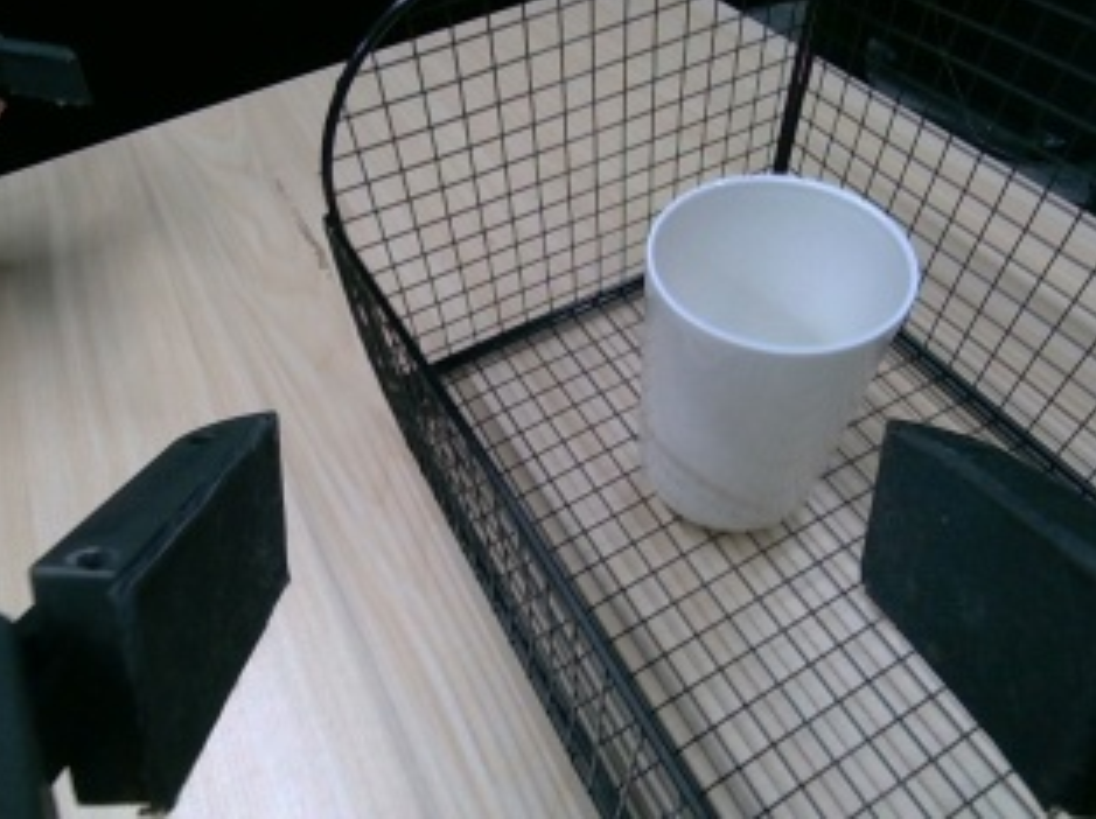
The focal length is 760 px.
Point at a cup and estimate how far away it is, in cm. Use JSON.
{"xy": [772, 348], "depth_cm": 18.7}
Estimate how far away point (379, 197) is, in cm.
42.3
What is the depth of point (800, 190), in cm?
22.8
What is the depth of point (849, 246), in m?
0.227
